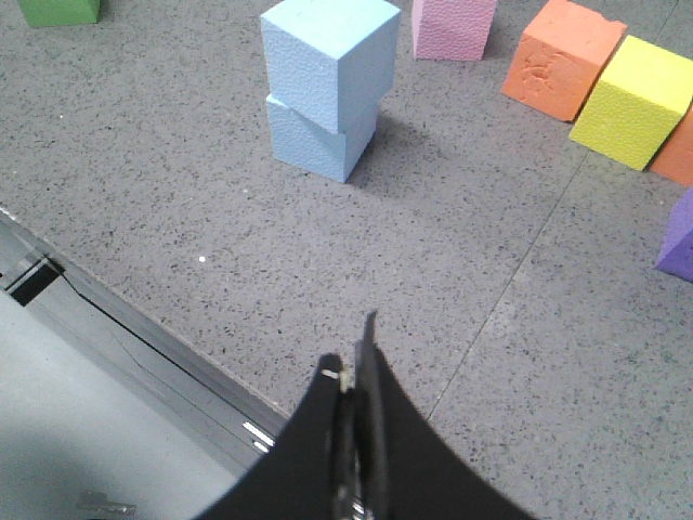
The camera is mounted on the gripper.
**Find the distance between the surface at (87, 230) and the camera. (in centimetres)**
37 centimetres

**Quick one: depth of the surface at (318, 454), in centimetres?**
8 centimetres

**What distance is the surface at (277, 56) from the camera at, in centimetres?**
32 centimetres

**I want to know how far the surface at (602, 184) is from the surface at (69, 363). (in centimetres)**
117 centimetres

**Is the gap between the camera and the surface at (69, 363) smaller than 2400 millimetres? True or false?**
true

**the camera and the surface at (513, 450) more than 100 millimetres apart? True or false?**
true

